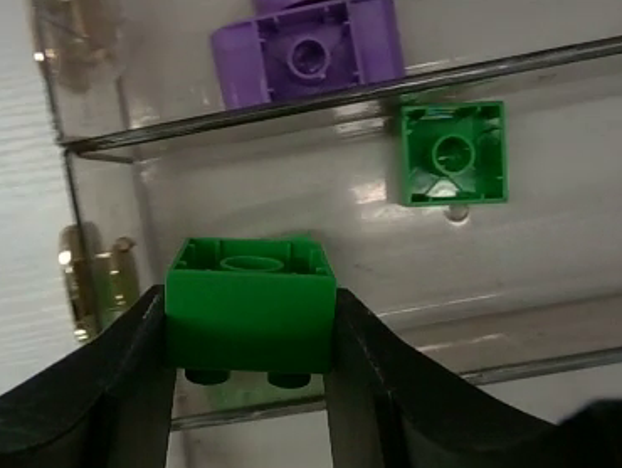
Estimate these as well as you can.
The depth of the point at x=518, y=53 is 230 millimetres.
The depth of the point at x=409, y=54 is 230 millimetres.
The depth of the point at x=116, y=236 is 203 millimetres.
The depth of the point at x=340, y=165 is 233 millimetres.
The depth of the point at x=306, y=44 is 211 millimetres.
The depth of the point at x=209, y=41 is 229 millimetres.
